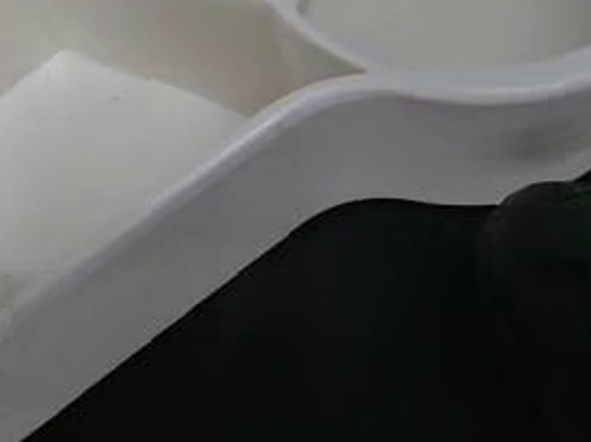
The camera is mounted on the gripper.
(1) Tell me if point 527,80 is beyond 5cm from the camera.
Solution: Yes.
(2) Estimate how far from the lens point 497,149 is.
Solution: 10.4cm.
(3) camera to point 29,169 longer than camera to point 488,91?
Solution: Yes.
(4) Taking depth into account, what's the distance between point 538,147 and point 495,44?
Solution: 2.5cm.
